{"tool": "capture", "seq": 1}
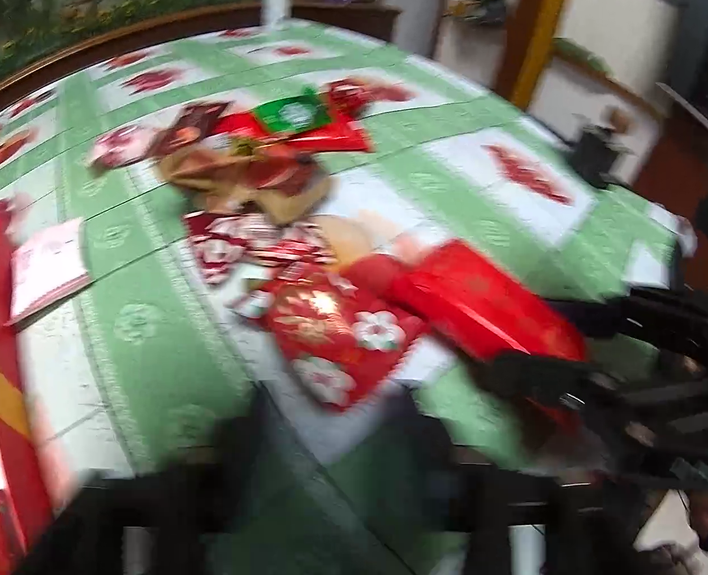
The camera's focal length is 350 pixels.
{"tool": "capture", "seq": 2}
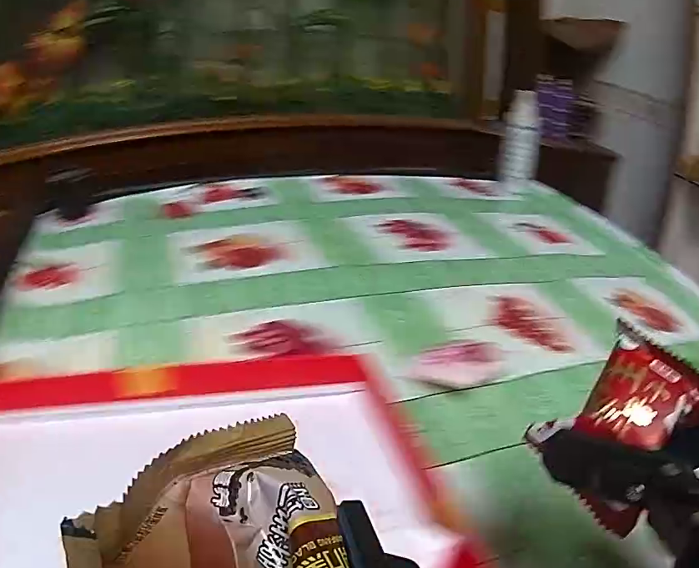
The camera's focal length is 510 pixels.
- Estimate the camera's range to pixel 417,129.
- Approximately 1523 mm.
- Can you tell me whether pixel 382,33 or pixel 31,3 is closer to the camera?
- Pixel 31,3.
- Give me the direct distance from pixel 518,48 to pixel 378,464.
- Approximately 1750 mm.
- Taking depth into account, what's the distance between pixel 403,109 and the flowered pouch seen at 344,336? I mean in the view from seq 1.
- Approximately 281 mm.
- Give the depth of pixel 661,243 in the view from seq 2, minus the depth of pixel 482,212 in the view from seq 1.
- 1159 mm.
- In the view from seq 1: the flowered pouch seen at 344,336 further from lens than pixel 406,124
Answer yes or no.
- No.
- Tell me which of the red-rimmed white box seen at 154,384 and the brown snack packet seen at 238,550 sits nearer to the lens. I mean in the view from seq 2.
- The brown snack packet.
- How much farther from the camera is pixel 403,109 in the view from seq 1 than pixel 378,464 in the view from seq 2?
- 50 mm.
